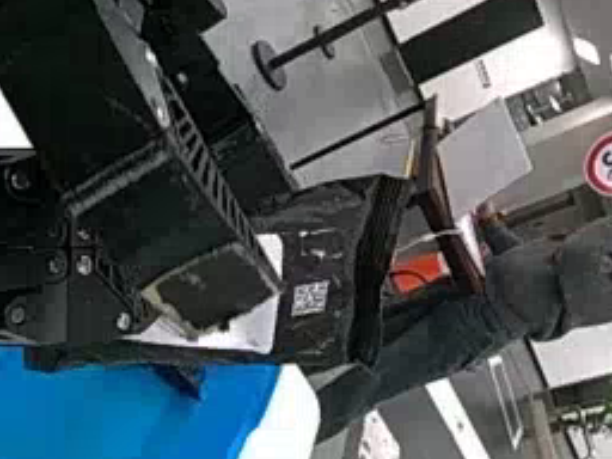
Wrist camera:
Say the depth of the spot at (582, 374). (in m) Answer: roughly 7.10 m
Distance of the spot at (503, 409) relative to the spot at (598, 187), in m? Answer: roughly 3.43 m
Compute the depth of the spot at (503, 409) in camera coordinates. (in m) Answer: roughly 5.84 m
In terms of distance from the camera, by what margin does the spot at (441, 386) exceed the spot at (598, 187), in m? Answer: roughly 0.69 m
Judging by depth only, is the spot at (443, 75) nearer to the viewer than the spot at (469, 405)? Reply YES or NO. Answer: NO
